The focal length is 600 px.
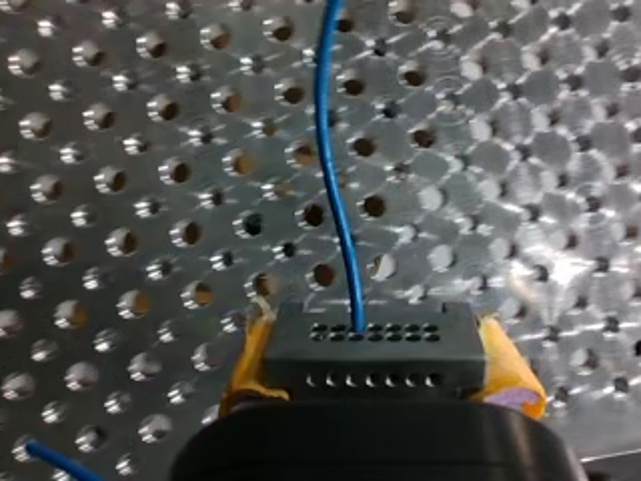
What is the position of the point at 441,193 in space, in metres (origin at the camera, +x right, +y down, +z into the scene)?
(0.039, -0.015, 0.193)

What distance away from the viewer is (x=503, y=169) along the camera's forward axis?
0.192 meters

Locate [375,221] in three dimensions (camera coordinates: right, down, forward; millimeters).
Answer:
(18, -6, 193)

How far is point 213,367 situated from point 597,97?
152 millimetres

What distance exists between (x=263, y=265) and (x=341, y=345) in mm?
88

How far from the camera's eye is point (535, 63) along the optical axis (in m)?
0.193

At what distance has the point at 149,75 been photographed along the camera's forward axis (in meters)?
0.197

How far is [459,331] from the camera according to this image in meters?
0.115

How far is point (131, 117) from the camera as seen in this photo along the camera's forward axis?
19.7cm

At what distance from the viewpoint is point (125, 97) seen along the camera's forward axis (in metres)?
0.197

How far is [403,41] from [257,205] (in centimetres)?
7.1

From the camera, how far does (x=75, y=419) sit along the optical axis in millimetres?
196

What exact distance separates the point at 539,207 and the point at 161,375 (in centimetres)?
13.3

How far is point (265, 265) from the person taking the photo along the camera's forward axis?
194 millimetres

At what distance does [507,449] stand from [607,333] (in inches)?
5.36

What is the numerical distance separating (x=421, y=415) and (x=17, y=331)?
0.161 meters

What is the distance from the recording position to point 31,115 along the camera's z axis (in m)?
0.198

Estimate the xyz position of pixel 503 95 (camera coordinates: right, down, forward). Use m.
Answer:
(0.059, -0.047, 0.193)
